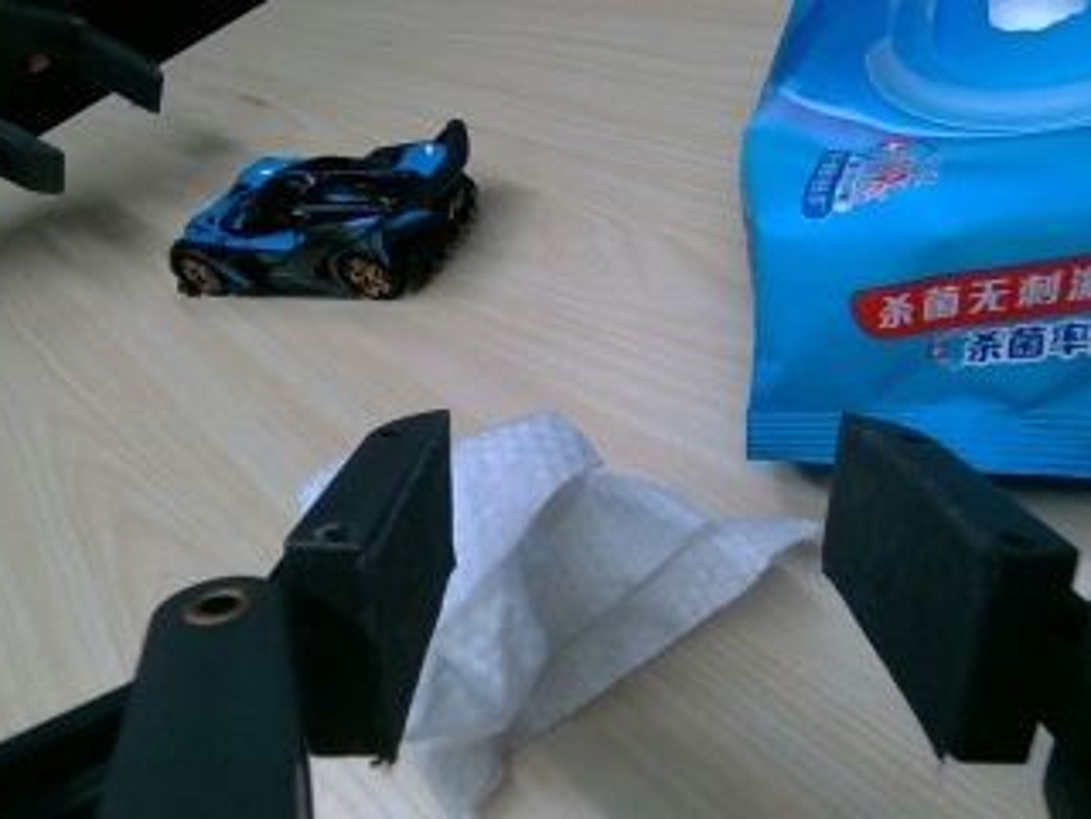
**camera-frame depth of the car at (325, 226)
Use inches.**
11 in.

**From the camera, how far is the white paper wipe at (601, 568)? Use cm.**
16 cm.

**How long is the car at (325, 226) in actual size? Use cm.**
13 cm.

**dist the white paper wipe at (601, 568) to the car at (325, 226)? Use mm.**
183 mm.

